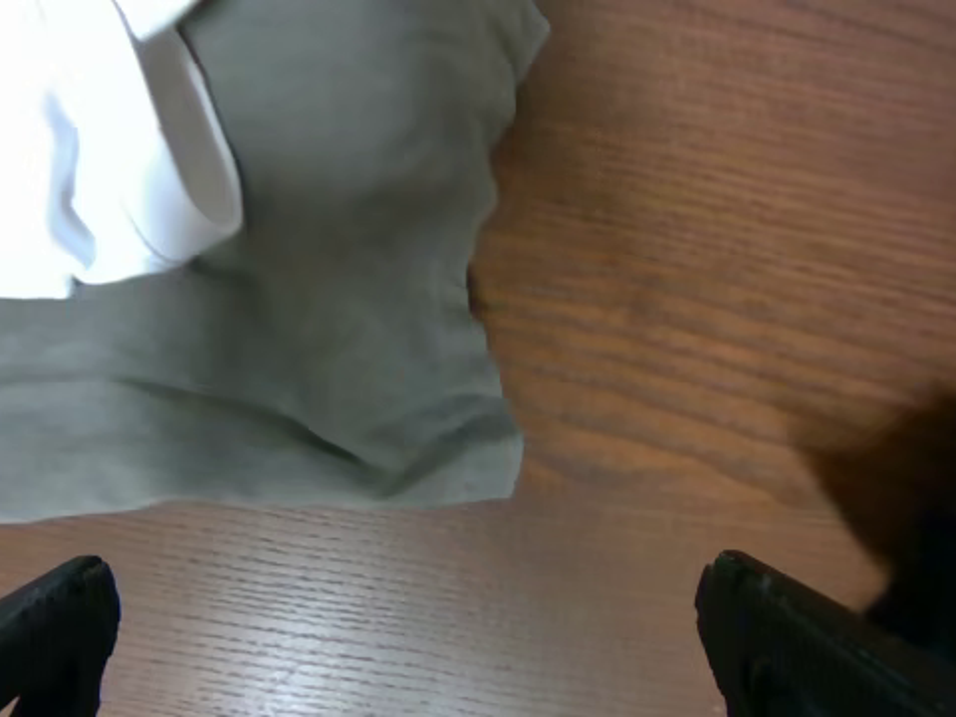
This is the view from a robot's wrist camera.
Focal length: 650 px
L/R of the fabric near [269, 377] w.r.t. gripper: Left
forward distance from the jaw tips along the gripper's axis to the fabric near [269, 377]: 3 inches
